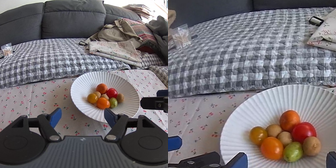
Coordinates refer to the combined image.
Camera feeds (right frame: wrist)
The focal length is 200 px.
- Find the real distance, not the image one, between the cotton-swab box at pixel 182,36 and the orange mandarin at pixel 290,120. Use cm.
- 56.7 cm.
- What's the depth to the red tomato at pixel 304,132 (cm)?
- 28.1 cm.
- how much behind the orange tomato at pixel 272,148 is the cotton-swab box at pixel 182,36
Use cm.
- 42.4 cm.
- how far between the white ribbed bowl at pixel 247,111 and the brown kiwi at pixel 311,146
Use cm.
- 14.0 cm.
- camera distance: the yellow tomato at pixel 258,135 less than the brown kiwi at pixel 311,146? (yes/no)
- No.
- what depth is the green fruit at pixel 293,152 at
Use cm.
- 26.3 cm.
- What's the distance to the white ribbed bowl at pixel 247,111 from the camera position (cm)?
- 35.5 cm.
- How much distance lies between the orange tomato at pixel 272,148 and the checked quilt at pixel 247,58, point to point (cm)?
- 26.3 cm.
